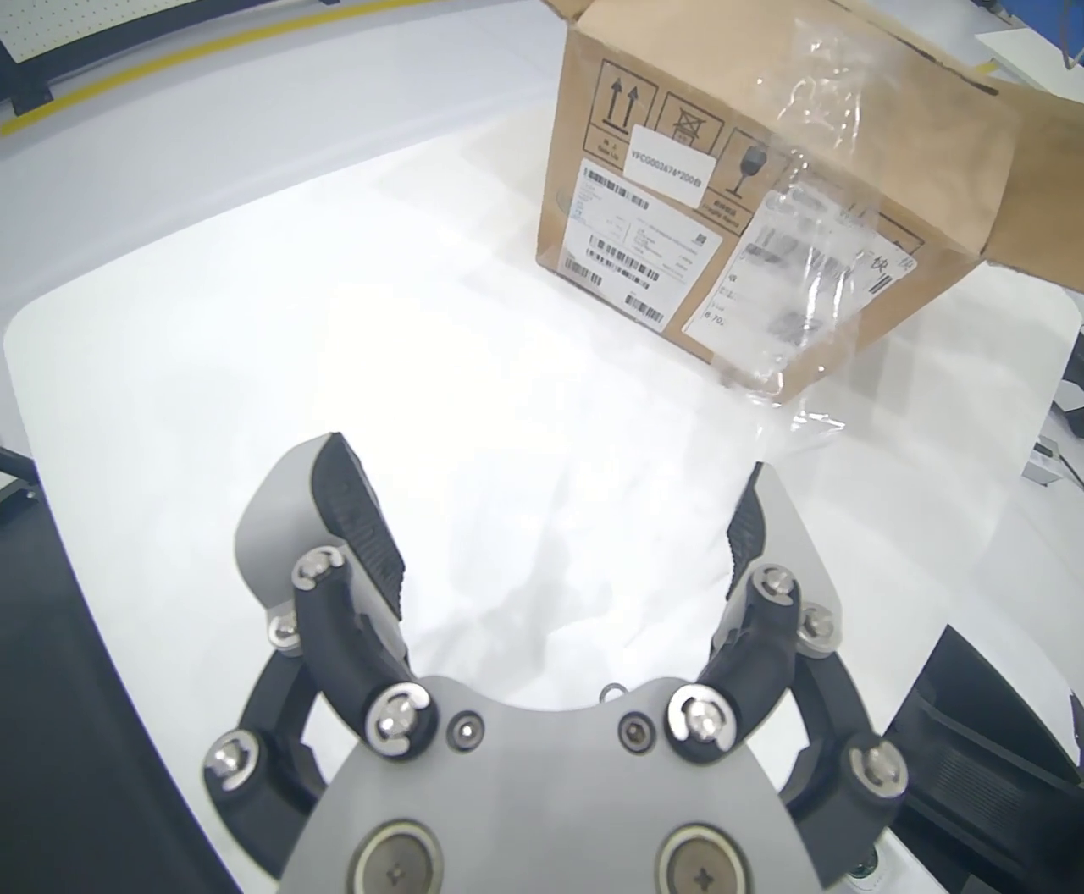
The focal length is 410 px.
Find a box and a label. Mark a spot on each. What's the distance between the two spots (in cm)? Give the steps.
Box: at (732, 150), depth: about 20.0 cm
Label: at (630, 250), depth: about 28.0 cm
Gap across the image: about 4.0 cm
Depth gap = 28.0 - 20.0 = 8.0 cm
Total distance = sqrt(gap across the image^2 + depth gap^2) = sqrt(4.0^2 + 8.0^2) = 8.9 cm
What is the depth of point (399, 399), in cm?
27.9
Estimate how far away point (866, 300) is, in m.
0.22
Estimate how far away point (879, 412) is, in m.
0.34
